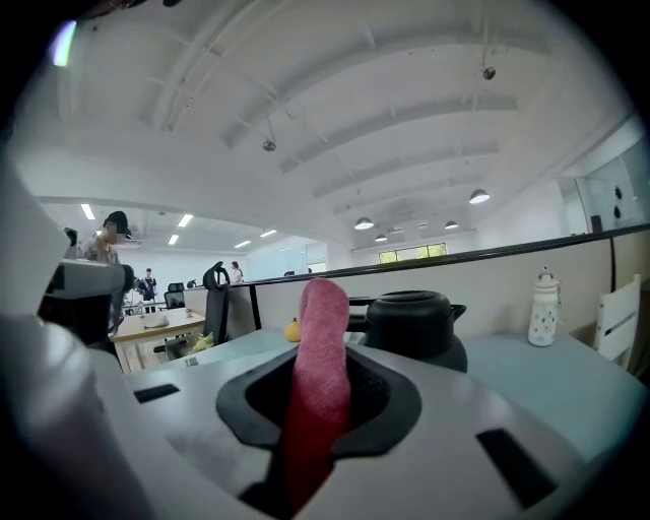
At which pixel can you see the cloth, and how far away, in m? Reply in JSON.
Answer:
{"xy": [321, 334], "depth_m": 0.075}

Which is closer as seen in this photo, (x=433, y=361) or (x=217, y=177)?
(x=433, y=361)

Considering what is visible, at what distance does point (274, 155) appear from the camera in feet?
9.027

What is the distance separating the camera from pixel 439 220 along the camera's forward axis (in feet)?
15.954

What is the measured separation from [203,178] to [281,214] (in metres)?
1.800

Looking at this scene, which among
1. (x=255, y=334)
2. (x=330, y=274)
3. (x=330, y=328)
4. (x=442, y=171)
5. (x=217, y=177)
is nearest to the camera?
(x=330, y=328)

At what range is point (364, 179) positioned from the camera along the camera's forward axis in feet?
12.457

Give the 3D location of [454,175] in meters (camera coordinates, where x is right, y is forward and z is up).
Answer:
(3.803, 3.283, 2.636)

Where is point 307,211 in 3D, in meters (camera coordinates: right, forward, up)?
(-0.501, 4.191, 1.517)

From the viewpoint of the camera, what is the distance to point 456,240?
182.93 inches

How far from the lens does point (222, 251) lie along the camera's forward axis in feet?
17.391

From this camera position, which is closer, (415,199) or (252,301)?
(252,301)

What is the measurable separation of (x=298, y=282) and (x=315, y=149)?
3338 mm

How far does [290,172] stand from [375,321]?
4.139m

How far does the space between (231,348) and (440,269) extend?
79.7 cm

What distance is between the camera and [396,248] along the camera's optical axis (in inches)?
226.58

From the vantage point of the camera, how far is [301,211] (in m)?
3.989

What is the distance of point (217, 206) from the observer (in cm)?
214.4
